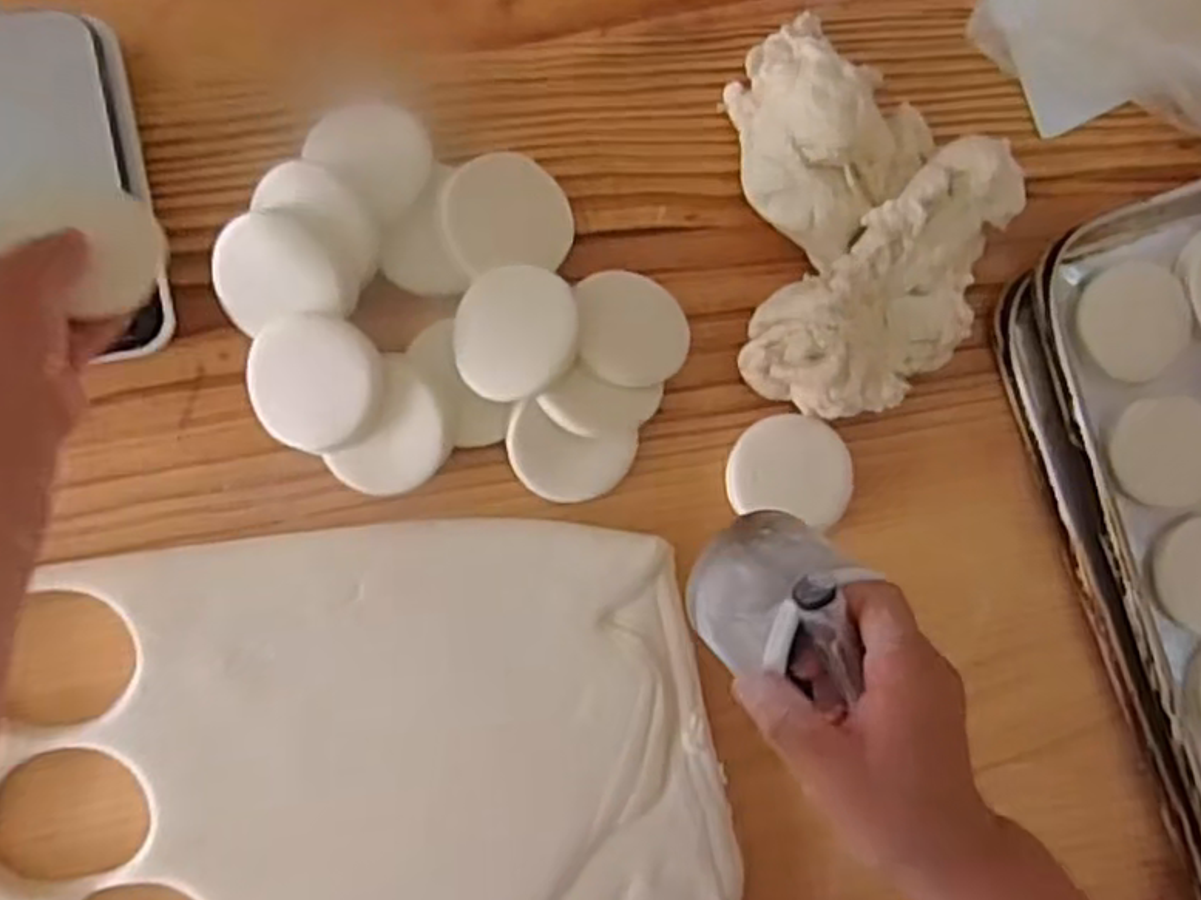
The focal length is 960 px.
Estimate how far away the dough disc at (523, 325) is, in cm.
50.5
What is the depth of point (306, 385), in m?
0.48
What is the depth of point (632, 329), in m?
0.53
